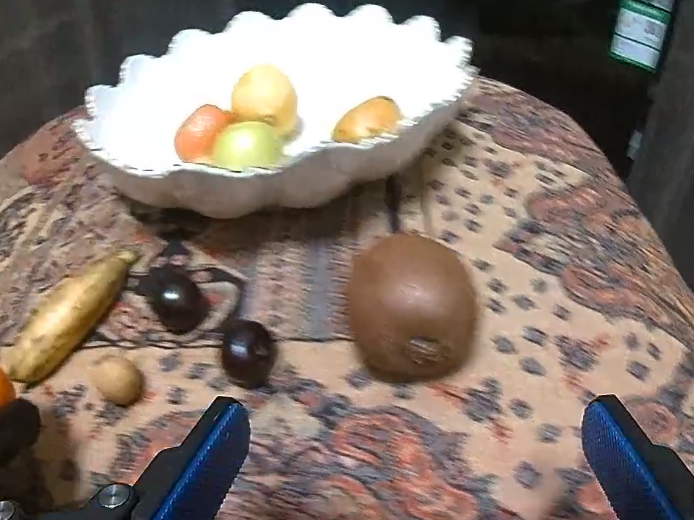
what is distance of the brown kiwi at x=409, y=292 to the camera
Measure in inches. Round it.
7
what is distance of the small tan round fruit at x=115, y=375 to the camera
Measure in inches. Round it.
7
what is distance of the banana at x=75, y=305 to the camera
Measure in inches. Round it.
7
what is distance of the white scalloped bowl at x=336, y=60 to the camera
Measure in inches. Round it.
15
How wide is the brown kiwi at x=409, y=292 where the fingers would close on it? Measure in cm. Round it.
5
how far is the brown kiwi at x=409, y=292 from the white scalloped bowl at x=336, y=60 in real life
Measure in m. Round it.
0.29
